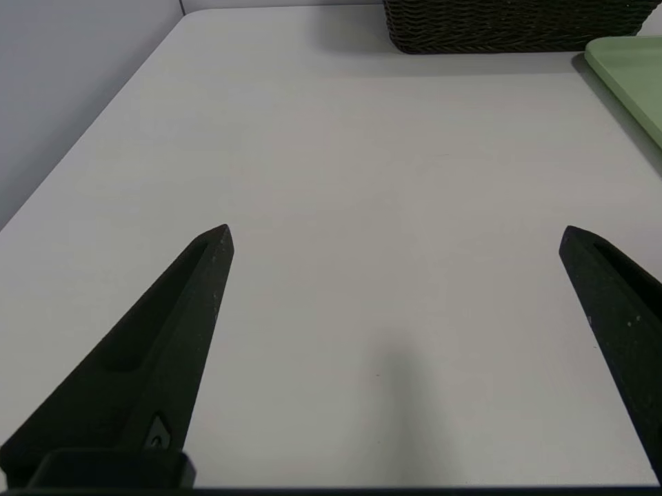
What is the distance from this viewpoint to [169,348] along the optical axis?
0.080 metres

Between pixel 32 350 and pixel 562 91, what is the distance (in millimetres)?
406

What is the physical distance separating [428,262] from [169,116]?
0.258m

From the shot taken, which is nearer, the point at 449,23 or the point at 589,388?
the point at 589,388

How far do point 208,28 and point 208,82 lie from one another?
143 millimetres

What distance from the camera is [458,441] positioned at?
0.551 ft

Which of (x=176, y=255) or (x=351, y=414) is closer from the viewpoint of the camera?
(x=351, y=414)

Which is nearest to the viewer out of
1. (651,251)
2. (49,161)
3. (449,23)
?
(651,251)

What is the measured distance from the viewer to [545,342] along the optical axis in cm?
19.5

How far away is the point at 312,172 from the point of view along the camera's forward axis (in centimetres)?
30.2

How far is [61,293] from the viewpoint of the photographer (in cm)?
24.1

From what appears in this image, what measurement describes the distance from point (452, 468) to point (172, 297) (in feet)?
0.416

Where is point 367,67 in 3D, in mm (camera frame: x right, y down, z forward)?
(35, -168, 414)

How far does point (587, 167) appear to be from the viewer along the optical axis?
0.930 feet

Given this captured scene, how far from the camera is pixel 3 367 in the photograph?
0.211 metres

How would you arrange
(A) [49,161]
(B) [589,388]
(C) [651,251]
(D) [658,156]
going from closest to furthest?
(B) [589,388]
(C) [651,251]
(D) [658,156]
(A) [49,161]

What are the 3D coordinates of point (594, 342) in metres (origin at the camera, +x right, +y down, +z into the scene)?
(0.119, 0.043, 0.192)

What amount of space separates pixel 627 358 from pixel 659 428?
0.015 metres

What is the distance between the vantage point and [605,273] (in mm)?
95

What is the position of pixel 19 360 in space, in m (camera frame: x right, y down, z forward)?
(-0.144, 0.052, 0.213)

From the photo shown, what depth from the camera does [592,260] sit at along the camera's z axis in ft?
0.329

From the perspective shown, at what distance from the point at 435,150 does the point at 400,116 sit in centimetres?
5.3

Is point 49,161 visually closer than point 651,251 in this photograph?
No
